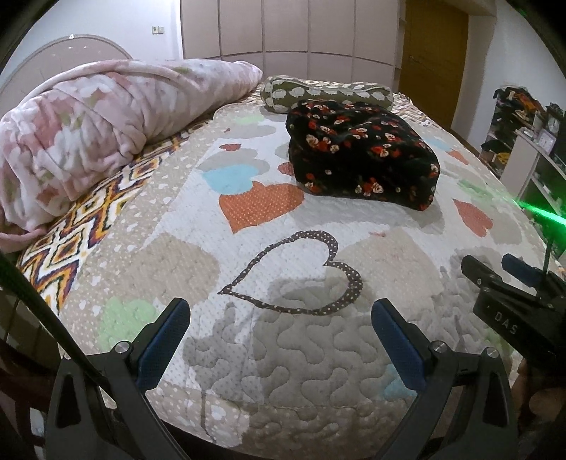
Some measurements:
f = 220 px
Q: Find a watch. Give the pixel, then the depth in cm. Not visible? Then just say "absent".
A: absent
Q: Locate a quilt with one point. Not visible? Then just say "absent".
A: (283, 353)
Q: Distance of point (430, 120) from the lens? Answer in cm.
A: Roughly 70.0 cm
